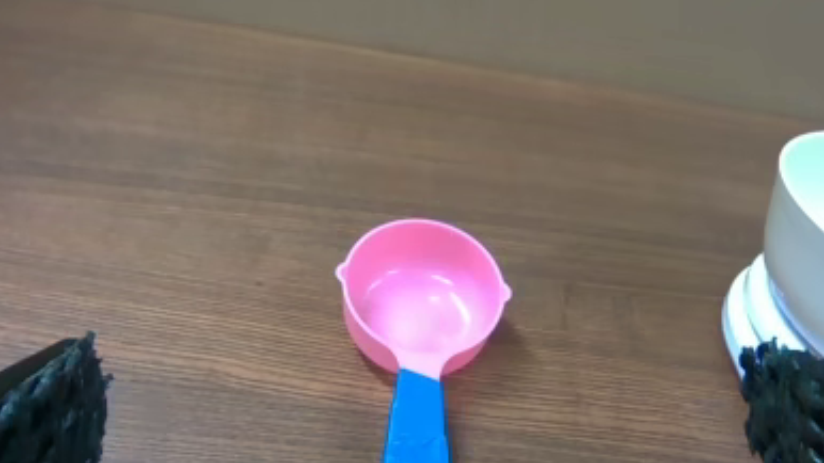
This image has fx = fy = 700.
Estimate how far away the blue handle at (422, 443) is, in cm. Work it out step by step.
Real span ~ 2.2 cm
Endpoints: (387, 443), (447, 443)
Span in the image = 447 - 387 = 60 px
Distance = focal length * real span / span in the image = 700 * 2.2 / 60 = 25.7 cm
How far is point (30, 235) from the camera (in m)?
0.35
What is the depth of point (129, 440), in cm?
26.0
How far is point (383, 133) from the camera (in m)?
0.49
